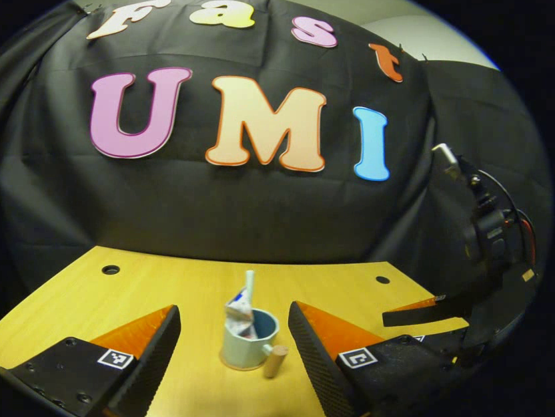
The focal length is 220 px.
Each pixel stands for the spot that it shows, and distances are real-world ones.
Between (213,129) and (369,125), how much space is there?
50.2 centimetres

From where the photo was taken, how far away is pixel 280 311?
42.6 centimetres

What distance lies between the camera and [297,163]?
0.600 m

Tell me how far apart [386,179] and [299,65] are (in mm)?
524

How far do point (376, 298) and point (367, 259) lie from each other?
30.3 centimetres

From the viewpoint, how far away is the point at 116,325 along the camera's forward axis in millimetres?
249

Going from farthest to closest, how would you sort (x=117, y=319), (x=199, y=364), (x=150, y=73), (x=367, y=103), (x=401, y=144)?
(x=401, y=144) → (x=367, y=103) → (x=150, y=73) → (x=117, y=319) → (x=199, y=364)

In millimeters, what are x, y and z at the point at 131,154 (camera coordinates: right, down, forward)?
(-377, -169, 450)

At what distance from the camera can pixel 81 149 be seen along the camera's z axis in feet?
1.269

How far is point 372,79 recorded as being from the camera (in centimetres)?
59.9

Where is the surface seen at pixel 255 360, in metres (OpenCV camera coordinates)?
(-0.019, 0.258, 0.244)

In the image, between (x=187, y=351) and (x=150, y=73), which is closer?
(x=187, y=351)

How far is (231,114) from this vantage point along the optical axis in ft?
1.676

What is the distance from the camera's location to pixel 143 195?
49.9 cm

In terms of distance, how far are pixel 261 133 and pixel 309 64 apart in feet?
1.113

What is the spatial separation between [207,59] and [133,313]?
0.750 m

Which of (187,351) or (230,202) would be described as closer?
(187,351)

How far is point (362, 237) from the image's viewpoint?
754 mm

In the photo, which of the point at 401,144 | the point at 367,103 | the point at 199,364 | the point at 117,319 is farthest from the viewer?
the point at 401,144

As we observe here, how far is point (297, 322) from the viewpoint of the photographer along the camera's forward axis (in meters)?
0.123

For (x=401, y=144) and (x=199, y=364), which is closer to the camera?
(x=199, y=364)

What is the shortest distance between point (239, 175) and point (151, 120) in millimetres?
298

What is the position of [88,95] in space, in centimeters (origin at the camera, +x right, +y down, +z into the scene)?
(-51.1, -39.1, 34.1)
